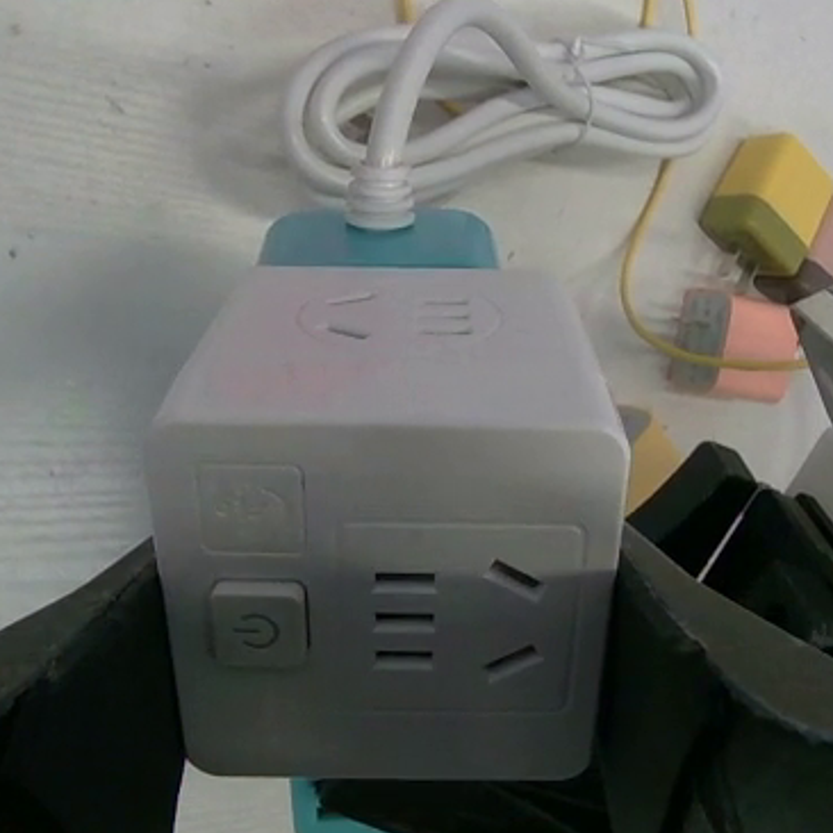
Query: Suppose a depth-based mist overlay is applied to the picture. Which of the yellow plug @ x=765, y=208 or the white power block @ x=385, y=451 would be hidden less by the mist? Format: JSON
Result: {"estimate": "the white power block"}
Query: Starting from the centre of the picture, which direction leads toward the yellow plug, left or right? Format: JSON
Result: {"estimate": "right"}
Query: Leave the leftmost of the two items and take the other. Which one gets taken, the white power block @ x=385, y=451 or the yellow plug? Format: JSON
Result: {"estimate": "the yellow plug"}
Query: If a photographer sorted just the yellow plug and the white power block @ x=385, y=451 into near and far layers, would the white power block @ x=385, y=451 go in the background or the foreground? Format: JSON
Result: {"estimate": "the foreground"}
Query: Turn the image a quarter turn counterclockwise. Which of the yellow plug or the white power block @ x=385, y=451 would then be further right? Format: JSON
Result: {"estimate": "the white power block"}
